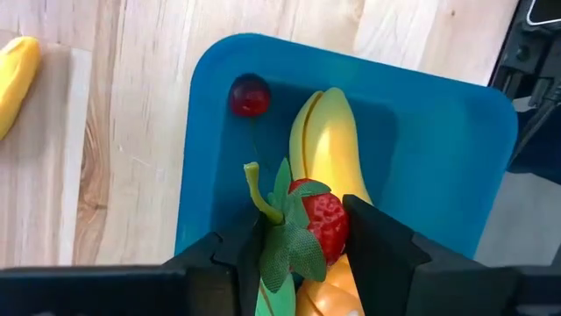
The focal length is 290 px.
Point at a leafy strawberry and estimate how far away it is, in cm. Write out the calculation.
Pixel: (320, 219)
Edge pixels: (270, 226), (345, 214)
Apparent span = sqrt((345 - 270)**2 + (226 - 214)**2) = 76 px
Real span ~ 2.4 cm
Depth = focal length * real span / apparent span = 290 * 2.4 / 76 = 9.2 cm
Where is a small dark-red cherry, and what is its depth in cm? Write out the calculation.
Pixel: (250, 96)
Edge pixels: (249, 75), (249, 117)
Apparent span = 117 - 75 = 42 px
Real span ~ 2.1 cm
Depth = focal length * real span / apparent span = 290 * 2.1 / 42 = 14.5 cm
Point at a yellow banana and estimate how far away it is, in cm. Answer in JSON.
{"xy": [329, 144], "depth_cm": 13.7}
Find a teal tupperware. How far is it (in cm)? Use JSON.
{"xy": [438, 150], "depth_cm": 14.3}
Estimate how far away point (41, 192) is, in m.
0.152
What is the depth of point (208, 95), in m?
0.105
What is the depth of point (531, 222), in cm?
130.7
